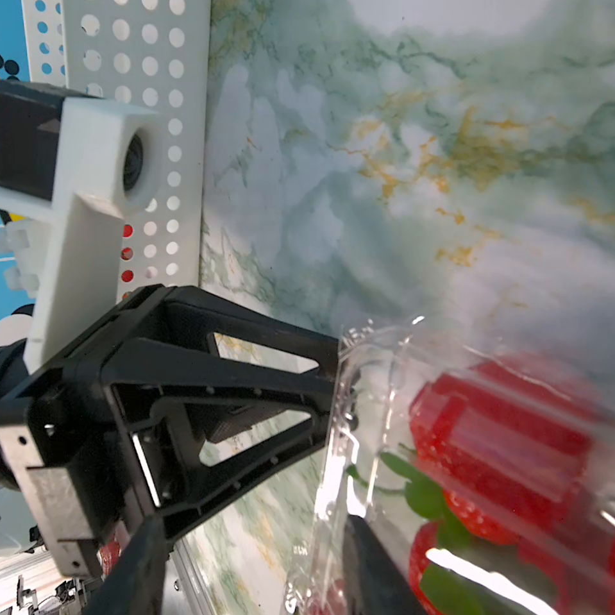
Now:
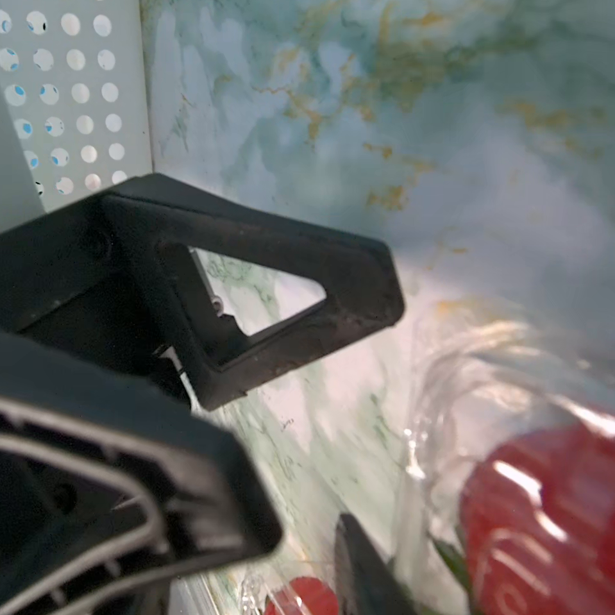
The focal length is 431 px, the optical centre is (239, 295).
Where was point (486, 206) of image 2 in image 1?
[547, 274]
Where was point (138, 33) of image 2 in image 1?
[205, 76]
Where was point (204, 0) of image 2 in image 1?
[284, 64]
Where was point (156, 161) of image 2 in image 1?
[207, 190]
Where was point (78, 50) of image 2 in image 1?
[152, 88]
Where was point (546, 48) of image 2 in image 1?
[607, 165]
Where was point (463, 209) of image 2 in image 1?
[527, 273]
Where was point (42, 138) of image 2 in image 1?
hidden
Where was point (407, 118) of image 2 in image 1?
[481, 196]
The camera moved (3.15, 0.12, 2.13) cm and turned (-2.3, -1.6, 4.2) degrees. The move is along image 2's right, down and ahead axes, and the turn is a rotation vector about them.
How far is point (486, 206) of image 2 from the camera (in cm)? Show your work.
Same point in image 1: (547, 274)
Lens distortion: small, but non-square pixels can throw off triangulation
Depth by eye ≈ 8.6 cm
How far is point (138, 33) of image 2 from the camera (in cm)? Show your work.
Same point in image 1: (205, 76)
Lens distortion: small, but non-square pixels can throw off triangulation
Depth by eye ≈ 23.1 cm
